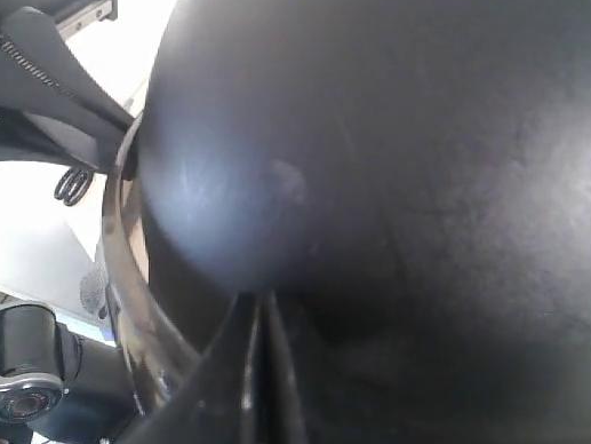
If I'm looking through this camera, how far away is the spot at (458, 320)? Answer: approx. 0.107 m
I want to know how far the spot at (465, 292) is from the camera. Answer: approx. 0.105 m
Taking depth into account, what's the distance between the dome at pixel (420, 103) and the spot at (458, 320)? Answer: approx. 0.040 m
how far the spot at (402, 148) from the spot at (246, 216) Answer: approx. 0.036 m
camera to the dome at pixel (420, 103) distance pls Answer: approx. 0.103 m
At what distance from the camera does the spot at (246, 216) appear? Answer: approx. 0.119 m
